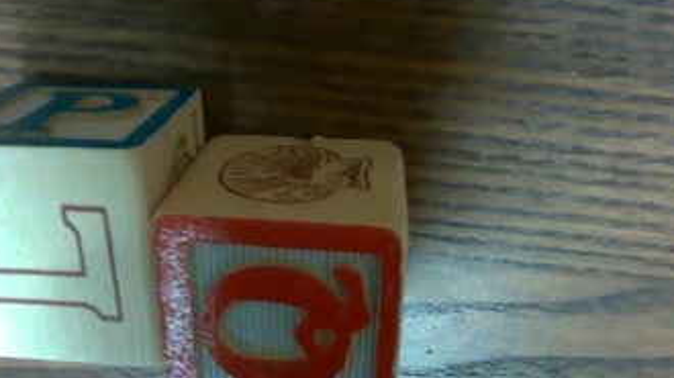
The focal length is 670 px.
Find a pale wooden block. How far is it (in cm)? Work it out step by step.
Location: (280, 217)
Opposite edges: (158, 267), (402, 285)
Size in the image = √((402 - 158)² + (285 - 267)²) = 245 px
Physical size ≈ 2.9 cm
Depth = focal length × physical size / size in the image = 670 × 2.9 / 245 = 7.9 cm
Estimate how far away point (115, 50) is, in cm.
10.0
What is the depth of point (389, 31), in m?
0.094
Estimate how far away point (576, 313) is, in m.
0.111
